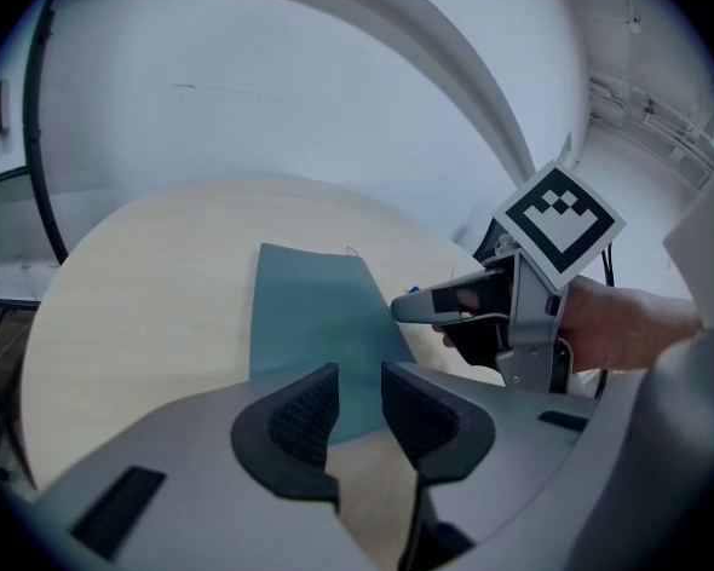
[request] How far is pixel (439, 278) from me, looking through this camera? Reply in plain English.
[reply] Looks like 0.370m.
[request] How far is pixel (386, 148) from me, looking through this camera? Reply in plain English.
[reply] Looks like 0.651m.
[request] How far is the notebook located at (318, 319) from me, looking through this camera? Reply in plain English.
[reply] Looks like 0.182m.
